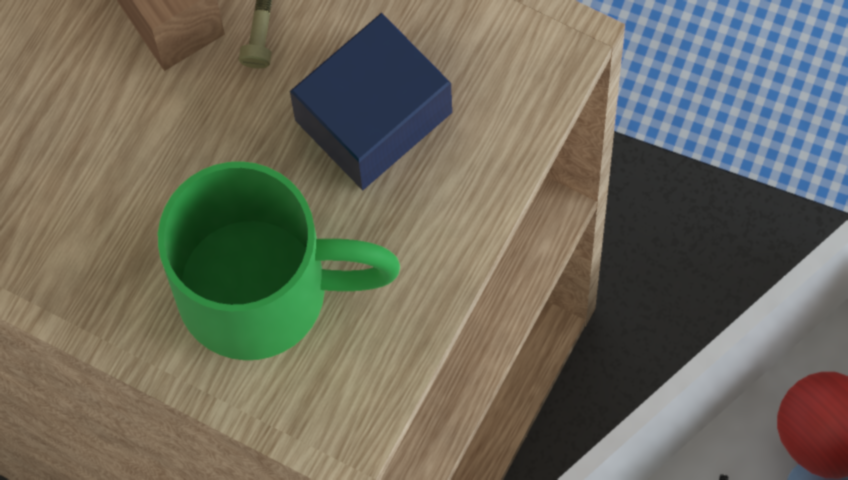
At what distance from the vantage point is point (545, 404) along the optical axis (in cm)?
192.8

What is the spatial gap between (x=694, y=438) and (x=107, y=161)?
56.8cm

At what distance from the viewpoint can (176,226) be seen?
1.40 meters

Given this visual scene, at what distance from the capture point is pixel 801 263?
5.820 ft

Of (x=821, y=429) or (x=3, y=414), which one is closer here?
(x=3, y=414)

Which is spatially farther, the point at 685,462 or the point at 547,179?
the point at 685,462

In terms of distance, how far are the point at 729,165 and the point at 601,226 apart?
94.1 centimetres

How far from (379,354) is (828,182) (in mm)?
1311

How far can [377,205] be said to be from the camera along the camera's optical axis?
1462 mm

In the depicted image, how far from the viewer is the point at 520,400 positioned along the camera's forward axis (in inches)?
75.39

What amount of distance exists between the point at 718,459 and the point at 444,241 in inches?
19.86

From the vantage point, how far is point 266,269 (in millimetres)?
1450

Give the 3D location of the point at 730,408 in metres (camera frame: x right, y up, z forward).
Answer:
(0.189, -0.104, 1.921)

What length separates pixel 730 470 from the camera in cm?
190.9

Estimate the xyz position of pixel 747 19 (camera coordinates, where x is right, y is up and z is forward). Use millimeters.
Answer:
(285, 194, 2742)

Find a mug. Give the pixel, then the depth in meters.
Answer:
[251,256], 1.452 meters

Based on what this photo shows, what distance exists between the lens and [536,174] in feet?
4.81

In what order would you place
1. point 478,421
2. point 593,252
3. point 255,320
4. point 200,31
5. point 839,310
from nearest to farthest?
point 255,320 < point 200,31 < point 478,421 < point 593,252 < point 839,310
